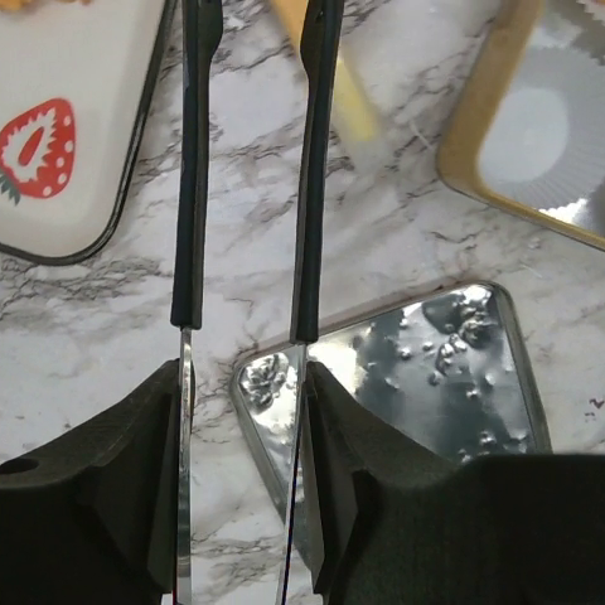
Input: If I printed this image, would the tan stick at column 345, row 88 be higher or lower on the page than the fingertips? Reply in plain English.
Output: In the image, the tan stick at column 345, row 88 appears higher than the fingertips.
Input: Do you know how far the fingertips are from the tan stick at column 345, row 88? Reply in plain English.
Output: From the end effector fingertips to the tan stick at column 345, row 88 it is 18.2cm.
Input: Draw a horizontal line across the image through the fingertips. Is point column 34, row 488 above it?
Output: No.
